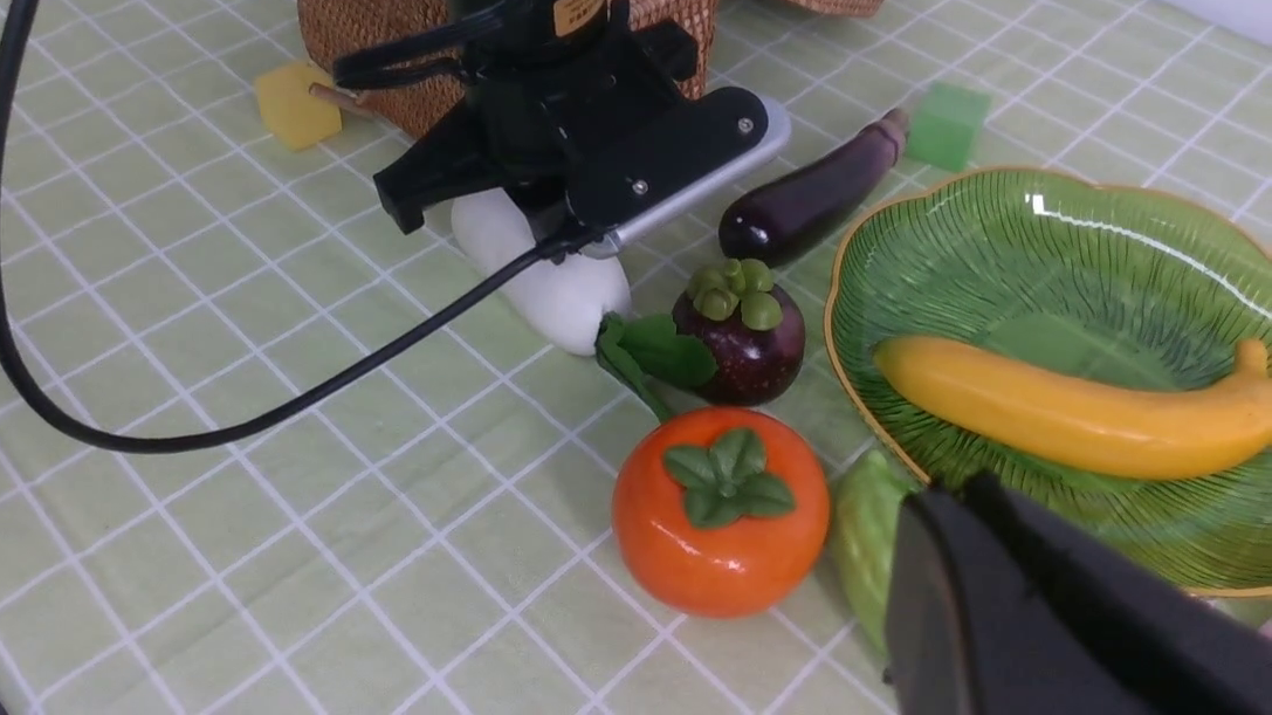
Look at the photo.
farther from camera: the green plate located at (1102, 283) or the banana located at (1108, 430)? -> The green plate
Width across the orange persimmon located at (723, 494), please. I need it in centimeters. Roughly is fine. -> 8 centimeters
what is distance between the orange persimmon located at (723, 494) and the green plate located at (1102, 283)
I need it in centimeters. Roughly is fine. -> 28 centimeters
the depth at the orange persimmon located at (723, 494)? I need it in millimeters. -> 402 millimeters
